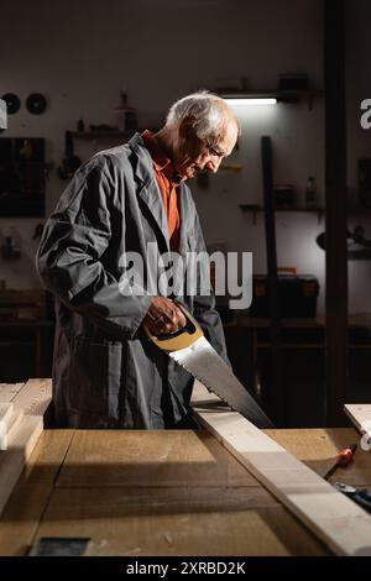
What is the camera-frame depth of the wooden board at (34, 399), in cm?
253.5
